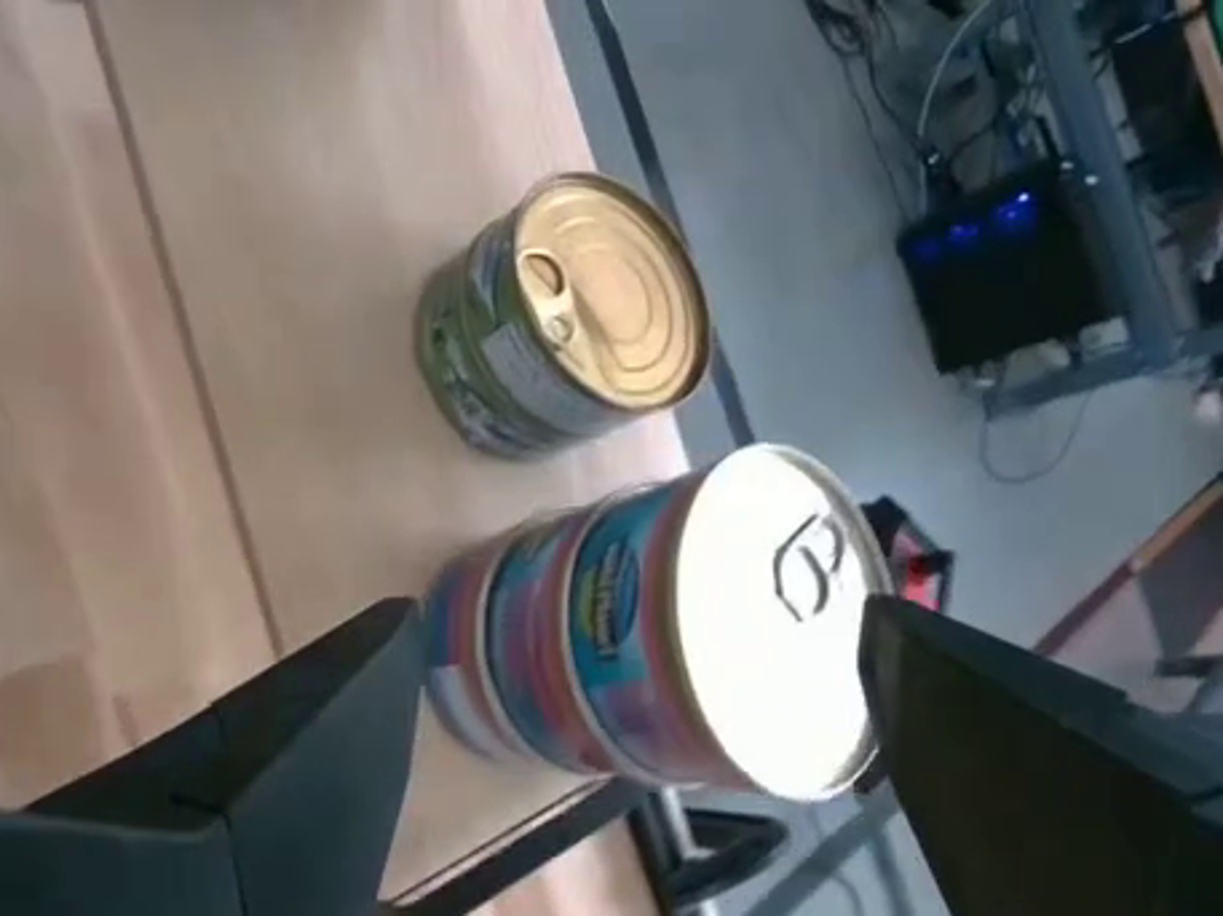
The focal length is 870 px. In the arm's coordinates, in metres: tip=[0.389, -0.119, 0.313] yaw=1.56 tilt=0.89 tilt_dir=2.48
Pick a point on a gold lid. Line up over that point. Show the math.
Gold lid: at (611, 285)
Going straight down, the gripper lands at: (127, 713)
Gap right in the picture ≈ 0.091 m
Gap up in the picture ≈ 0.134 m
Picture right, in the arm's axes = (cos(yaw), sin(yaw)) = (cos(1.56), sin(1.56)) = (0.011, 1.000)
Picture up, in the arm's axes = (-sin(yaw), cos(yaw)) = (-1.000, 0.011)
Move = gap right × picture right + gap up × picture up = 0.091 × (0.011, 1.000) + 0.134 × (-1.000, 0.011) = (-0.133, 0.092) m
Goal = tip + move = (0.389, -0.119) + (-0.133, 0.092) = (0.256, -0.027) m
Distance to move = √((-0.133)² + 0.092²) = 0.162 m
Already lined up (within 0.02 m)? 0.162 ≥ 0.02, so no
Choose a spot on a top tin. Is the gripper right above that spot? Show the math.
Top tin: at (777, 558)
Going straight down, the gripper lands at: (127, 713)
Gap right in the picture ≈ 0.094 m
Gap up in the picture ≈ 0.032 m
Picture right, in the arm's axes = (cos(yaw), sin(yaw)) = (cos(1.56), sin(1.56)) = (0.011, 1.000)
Picture up, in the arm's axes = (-sin(yaw), cos(yaw)) = (-1.000, 0.011)
Move = gap right × picture right + gap up × picture up = 0.094 × (0.011, 1.000) + 0.032 × (-1.000, 0.011) = (-0.031, 0.094) m
Goal = tip + move = (0.389, -0.119) + (-0.031, 0.094) = (0.358, -0.025) m
Distance to move = √((-0.031)² + 0.094²) = 0.099 m
Lined up (within 0.02 m)? 0.099 ≥ 0.02, so no
